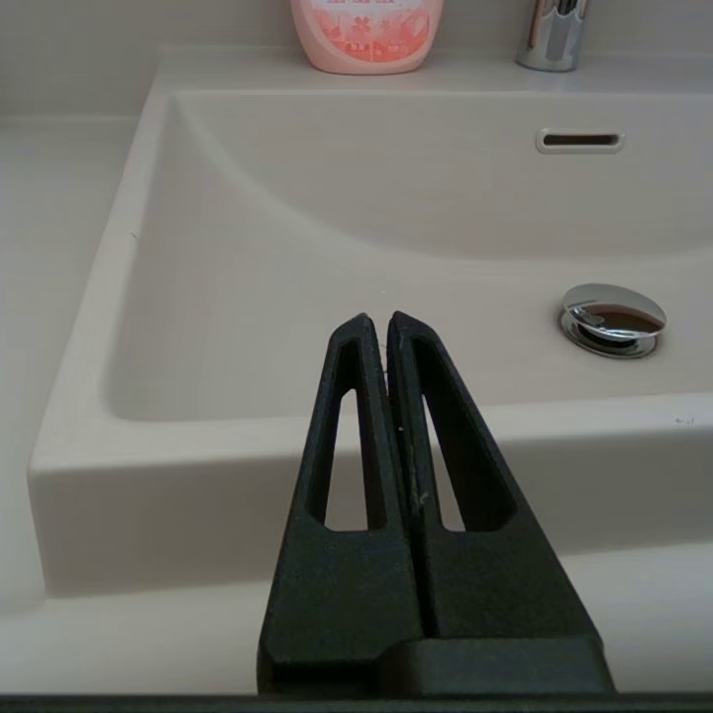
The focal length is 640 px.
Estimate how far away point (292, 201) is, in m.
0.450
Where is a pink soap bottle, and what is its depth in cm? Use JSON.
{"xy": [367, 37], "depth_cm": 44.6}
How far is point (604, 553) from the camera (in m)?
0.203
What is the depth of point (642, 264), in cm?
48.9
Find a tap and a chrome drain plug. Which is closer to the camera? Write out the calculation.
Tap: at (554, 35), depth ≈ 47.9 cm
Chrome drain plug: at (613, 319), depth ≈ 41.6 cm
Depths: 41.6 < 47.9
Closer to the camera: chrome drain plug
